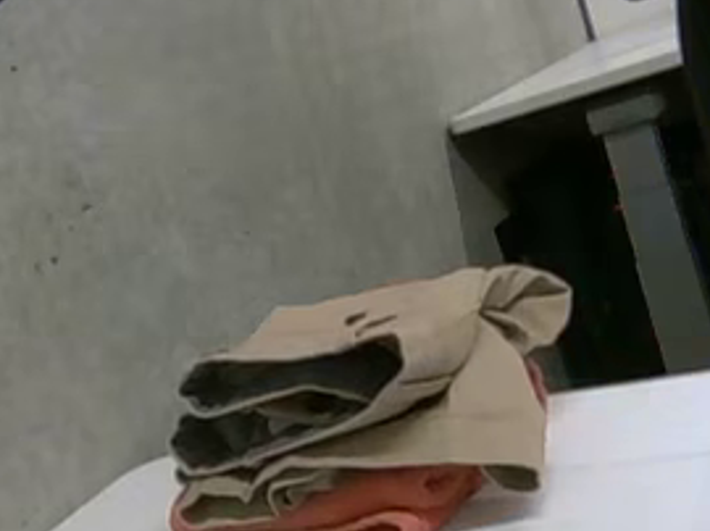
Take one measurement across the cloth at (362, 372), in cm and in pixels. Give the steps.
Real size ≈ 25.1 cm
Opposite edges: (192, 409), (557, 331)
Size in pixels = sqrt((557 - 192)^2 + (409 - 331)^2) = 373 px
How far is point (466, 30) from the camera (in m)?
1.941
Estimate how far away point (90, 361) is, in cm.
96.5
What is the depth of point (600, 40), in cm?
245.1
